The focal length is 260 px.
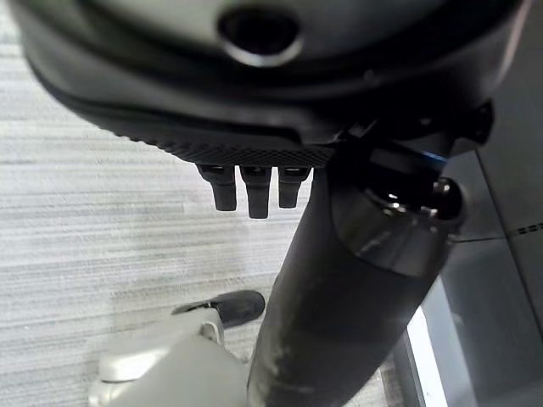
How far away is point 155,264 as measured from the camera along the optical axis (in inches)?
21.20

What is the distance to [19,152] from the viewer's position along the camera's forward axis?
1.750ft

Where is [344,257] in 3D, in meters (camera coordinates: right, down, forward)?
(0.013, 0.009, 0.055)

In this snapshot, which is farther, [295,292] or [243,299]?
[243,299]

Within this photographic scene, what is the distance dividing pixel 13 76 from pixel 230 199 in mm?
753

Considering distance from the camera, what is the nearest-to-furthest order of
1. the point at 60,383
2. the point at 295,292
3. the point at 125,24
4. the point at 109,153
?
the point at 125,24 < the point at 295,292 < the point at 60,383 < the point at 109,153

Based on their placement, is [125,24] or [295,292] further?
[295,292]

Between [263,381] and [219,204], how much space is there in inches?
4.85

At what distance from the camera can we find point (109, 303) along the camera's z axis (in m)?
0.506

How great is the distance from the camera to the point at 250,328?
54.7cm

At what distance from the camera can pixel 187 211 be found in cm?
57.8

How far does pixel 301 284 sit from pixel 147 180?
605 millimetres

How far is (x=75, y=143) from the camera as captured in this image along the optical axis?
563 mm

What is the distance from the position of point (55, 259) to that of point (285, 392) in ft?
2.026

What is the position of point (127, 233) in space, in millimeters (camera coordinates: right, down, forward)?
(-324, 39, 541)

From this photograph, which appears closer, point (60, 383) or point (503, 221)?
point (60, 383)

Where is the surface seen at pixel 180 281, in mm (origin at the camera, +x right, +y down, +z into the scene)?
(-214, 140, 540)

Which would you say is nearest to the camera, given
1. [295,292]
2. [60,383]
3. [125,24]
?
[125,24]

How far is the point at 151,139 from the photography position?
0.067m

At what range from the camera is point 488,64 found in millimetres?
46

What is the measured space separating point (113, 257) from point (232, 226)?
0.794 ft

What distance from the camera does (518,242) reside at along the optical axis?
0.583 m
